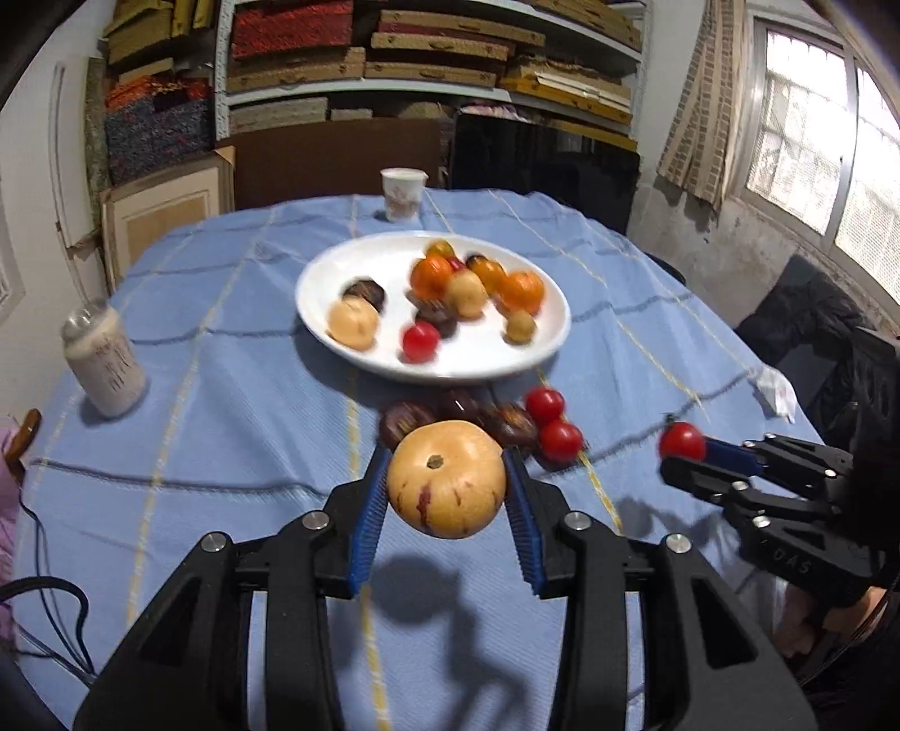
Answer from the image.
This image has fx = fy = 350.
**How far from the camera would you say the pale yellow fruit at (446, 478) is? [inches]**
3.8 inches

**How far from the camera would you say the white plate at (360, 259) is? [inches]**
14.5 inches

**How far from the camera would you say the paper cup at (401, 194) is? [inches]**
19.4 inches

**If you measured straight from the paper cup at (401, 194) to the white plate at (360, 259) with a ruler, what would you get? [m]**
0.200 meters

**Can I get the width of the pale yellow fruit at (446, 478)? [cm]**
3.7 centimeters

